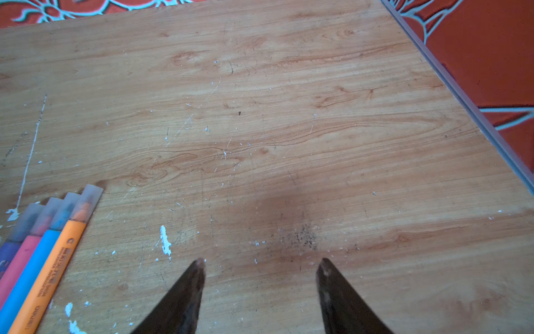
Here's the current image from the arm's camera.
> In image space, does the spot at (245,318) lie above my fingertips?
no
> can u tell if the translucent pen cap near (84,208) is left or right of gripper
left
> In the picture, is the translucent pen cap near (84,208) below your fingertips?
no
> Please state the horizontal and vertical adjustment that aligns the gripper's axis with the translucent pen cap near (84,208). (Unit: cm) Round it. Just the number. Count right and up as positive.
[-18, -4]
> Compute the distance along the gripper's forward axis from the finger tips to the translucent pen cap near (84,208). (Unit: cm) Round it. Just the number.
9
